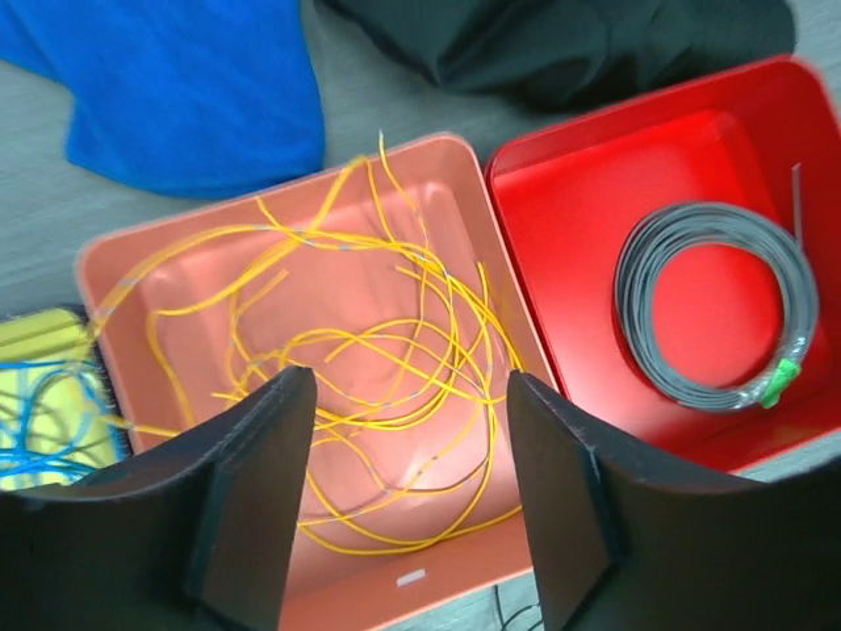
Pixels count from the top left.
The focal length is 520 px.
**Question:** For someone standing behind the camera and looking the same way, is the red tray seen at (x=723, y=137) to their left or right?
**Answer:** Right.

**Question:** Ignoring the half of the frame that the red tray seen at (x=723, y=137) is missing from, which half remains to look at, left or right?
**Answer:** Right.

